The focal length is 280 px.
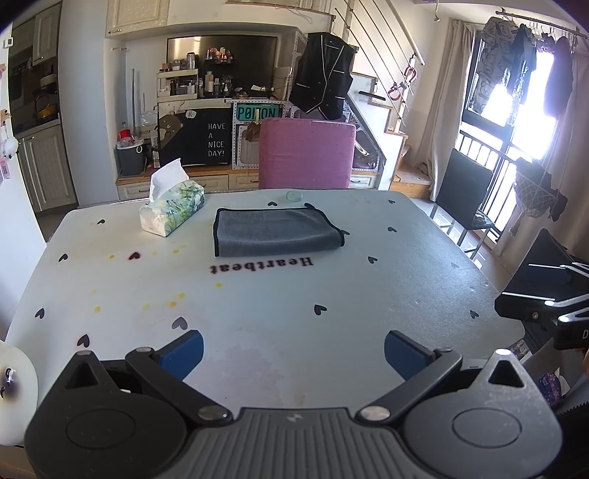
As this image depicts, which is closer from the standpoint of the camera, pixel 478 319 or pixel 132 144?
pixel 478 319

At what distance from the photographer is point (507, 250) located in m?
2.031

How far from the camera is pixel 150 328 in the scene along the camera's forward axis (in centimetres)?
42.6

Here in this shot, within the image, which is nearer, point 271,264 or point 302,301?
point 302,301

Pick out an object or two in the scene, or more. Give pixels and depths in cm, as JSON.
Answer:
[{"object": "tissue box", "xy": [172, 208], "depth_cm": 60.5}, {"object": "table", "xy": [295, 295], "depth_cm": 53.0}]

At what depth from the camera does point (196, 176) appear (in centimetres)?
209.1

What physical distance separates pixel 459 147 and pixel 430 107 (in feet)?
1.906

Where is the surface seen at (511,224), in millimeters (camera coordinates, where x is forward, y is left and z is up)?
(1919, -2022, 406)

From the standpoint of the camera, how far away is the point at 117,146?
177.0 centimetres

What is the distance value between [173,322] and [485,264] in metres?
2.590

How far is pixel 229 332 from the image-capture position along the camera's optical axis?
1.472 ft

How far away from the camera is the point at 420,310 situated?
0.533m

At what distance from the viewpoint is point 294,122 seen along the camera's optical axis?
180.3cm

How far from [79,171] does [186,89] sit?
1131 mm

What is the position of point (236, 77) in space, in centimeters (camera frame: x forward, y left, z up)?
(195.2, 49.5, 167.6)

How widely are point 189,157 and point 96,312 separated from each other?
1.969 meters

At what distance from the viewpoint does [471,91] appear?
204.7cm
